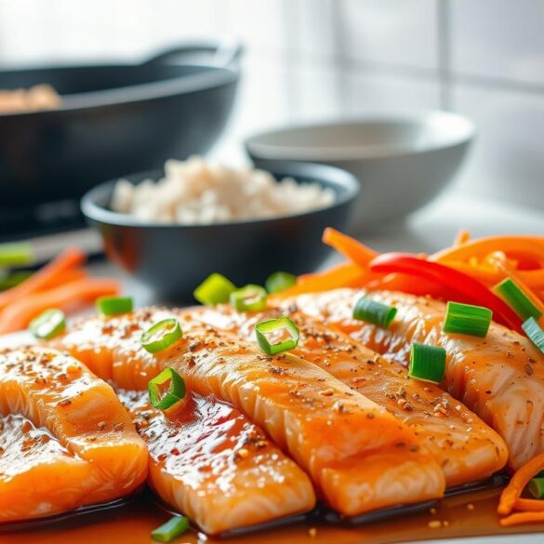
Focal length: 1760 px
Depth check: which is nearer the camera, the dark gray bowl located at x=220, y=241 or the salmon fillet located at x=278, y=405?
salmon fillet

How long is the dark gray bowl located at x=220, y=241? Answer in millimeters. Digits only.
129

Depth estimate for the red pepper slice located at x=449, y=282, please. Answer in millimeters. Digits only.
783

